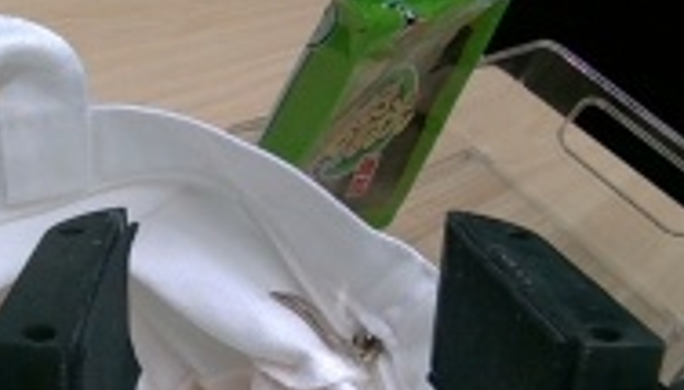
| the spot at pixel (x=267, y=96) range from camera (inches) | 17.5 |
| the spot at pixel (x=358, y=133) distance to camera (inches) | 11.5 |
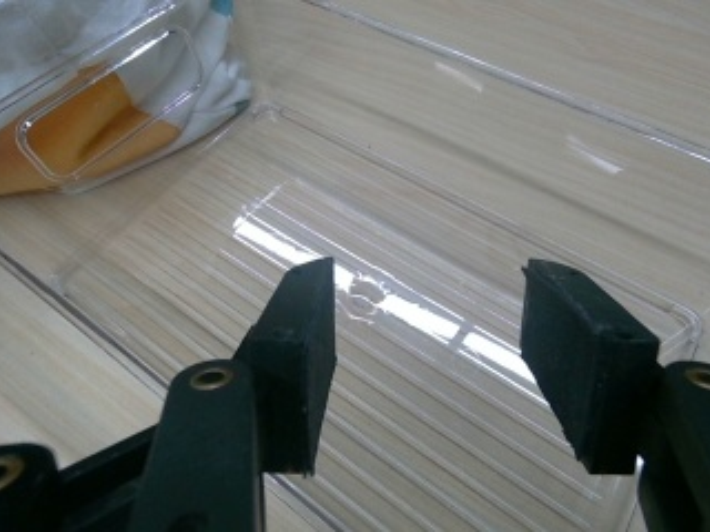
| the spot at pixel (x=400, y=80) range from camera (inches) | 11.6 |
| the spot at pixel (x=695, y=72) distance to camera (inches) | 11.1 |
